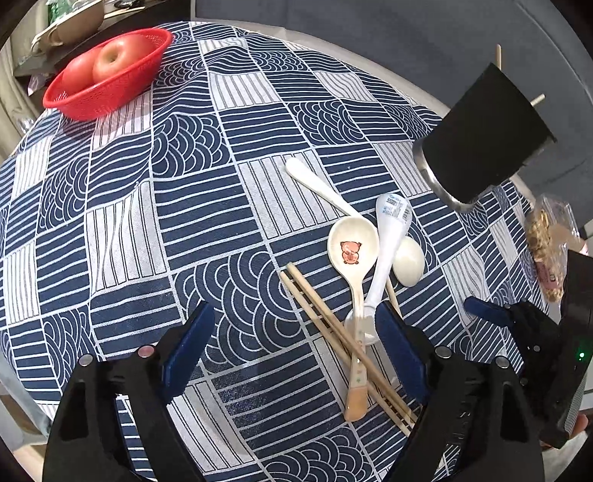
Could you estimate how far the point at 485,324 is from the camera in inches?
7.56

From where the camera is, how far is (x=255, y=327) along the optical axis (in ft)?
0.479

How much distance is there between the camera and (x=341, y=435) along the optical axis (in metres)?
0.128

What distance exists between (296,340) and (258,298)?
0.126 feet

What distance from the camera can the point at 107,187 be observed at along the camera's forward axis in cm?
15.0

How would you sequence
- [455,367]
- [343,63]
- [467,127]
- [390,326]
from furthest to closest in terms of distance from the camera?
[343,63] → [467,127] → [390,326] → [455,367]

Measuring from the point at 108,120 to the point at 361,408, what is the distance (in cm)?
36.2

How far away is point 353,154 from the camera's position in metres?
0.222

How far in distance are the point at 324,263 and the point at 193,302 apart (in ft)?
0.319

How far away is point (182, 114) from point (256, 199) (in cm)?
12.9

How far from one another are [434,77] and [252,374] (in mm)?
513

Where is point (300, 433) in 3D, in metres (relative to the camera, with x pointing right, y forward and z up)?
(0.003, 0.124, -0.136)

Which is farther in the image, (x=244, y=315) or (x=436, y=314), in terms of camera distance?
(x=436, y=314)

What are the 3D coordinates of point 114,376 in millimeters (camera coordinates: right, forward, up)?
(-63, 52, -47)

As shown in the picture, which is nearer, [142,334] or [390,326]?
[390,326]

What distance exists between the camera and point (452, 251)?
0.693 ft

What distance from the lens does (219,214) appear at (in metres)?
0.167

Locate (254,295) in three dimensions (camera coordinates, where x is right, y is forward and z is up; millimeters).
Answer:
(-28, 153, -36)

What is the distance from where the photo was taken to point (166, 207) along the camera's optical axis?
0.520 ft

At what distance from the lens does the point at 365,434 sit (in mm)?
131

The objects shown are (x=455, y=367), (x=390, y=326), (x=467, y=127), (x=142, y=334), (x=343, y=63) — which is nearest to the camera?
(x=455, y=367)

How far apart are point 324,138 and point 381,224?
104 mm
